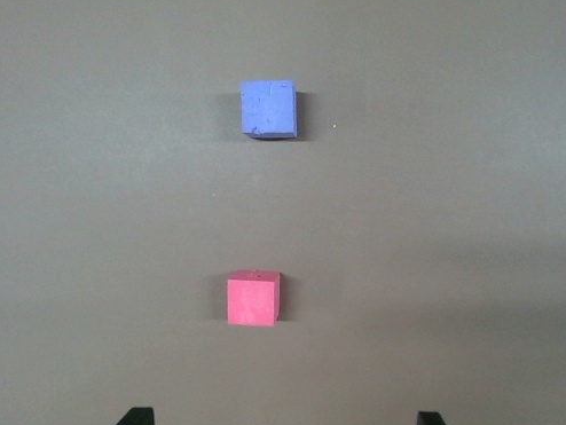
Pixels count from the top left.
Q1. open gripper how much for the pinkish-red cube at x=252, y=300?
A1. 0.067 m.

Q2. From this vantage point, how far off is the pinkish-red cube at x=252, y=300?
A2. 0.560 m.

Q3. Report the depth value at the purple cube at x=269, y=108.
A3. 0.518 m.

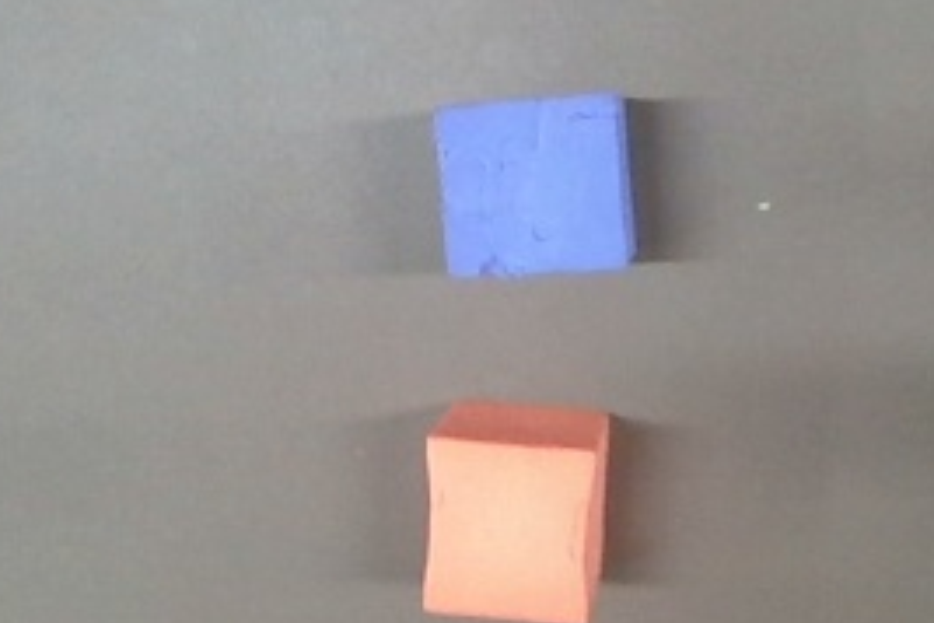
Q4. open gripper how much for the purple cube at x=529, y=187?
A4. 0.067 m.

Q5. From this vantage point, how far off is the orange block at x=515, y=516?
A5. 0.475 m.

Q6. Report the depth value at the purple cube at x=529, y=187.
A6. 0.457 m.

